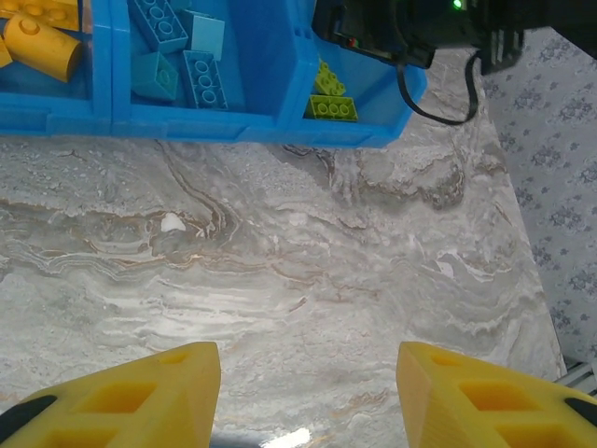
closer to viewer point [536, 120] vs point [328, 167] ... point [328, 167]
closer to viewer point [467, 243] vs point [101, 220] ... point [101, 220]
closer to viewer point [79, 290] vs point [217, 247] ... point [79, 290]
